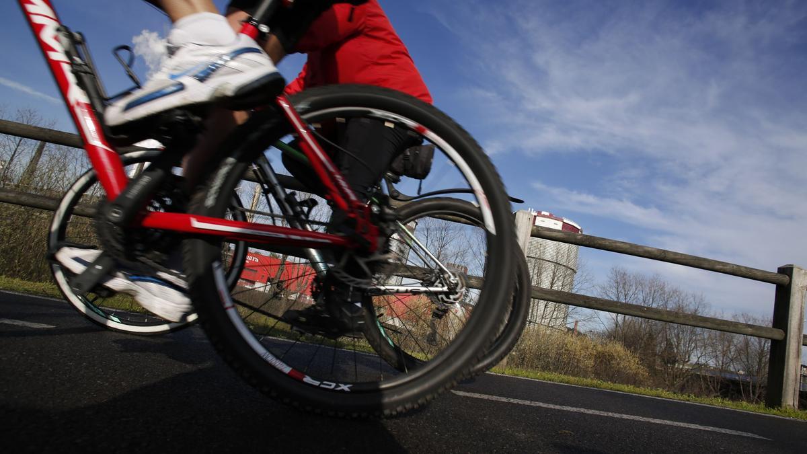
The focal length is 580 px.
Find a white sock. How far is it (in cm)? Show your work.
Position in the image: (202, 30)
Endpoints: (168, 34), (234, 31)
Apparent span = sqrt((234 - 168)^2 + (34 - 31)^2) = 66 px
True span: about 12.7 cm
Depth = focal length * true span / apparent span = 580 * 12.7 / 66 = 111.6 cm
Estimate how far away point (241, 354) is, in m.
1.05
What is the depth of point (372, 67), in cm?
142.7
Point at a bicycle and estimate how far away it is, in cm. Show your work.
Position in the image: (144, 322)
Endpoints: (48, 241), (528, 286)
Apparent span = sqrt((528 - 48)^2 + (286 - 241)^2) = 482 px
True span: about 139.0 cm
Depth = focal length * true span / apparent span = 580 * 139.0 / 482 = 167.3 cm
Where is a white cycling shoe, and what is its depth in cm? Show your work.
Position in the image: (199, 79)
Endpoints: (105, 109), (270, 60)
Apparent span = sqrt((270 - 105)^2 + (109 - 60)^2) = 172 px
True span: about 32.3 cm
Depth = focal length * true span / apparent span = 580 * 32.3 / 172 = 108.9 cm
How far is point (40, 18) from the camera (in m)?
1.22
